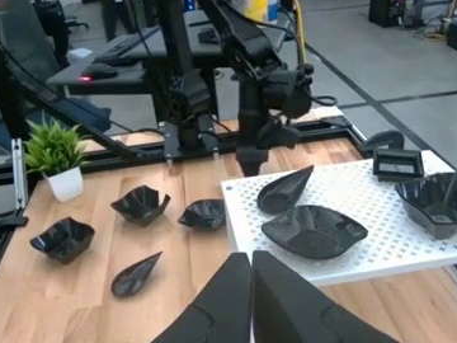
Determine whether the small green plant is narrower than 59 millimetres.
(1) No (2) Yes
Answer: (1)
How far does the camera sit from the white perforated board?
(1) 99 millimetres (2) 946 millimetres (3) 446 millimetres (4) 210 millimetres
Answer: (3)
